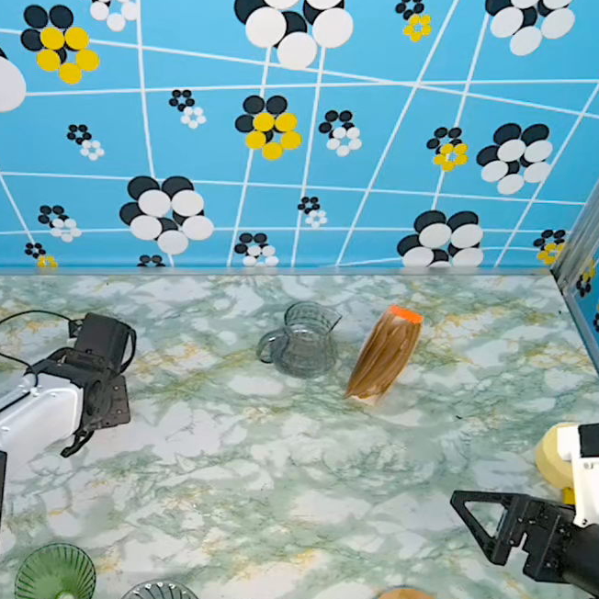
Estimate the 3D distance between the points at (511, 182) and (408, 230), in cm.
18.0
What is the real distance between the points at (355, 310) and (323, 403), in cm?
20.9
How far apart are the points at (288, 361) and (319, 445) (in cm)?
13.7
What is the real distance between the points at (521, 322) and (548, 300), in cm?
7.0
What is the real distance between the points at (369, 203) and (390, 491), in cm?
48.7
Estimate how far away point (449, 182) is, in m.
1.125
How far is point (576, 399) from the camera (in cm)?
105.2
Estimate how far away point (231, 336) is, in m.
1.142
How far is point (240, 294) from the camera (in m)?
1.198
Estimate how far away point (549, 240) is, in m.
1.212
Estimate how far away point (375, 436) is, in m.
1.016
